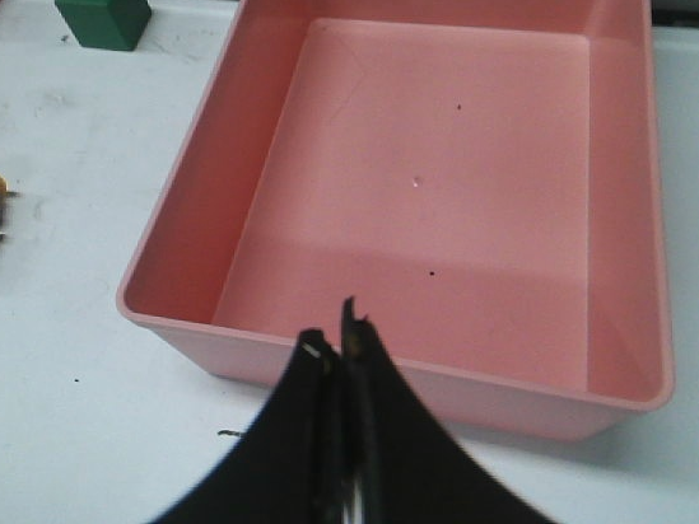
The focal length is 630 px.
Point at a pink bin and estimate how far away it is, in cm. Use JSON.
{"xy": [423, 136], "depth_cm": 44.9}
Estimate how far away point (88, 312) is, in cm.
40.9
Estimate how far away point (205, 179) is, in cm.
36.2
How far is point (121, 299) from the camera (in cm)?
29.3
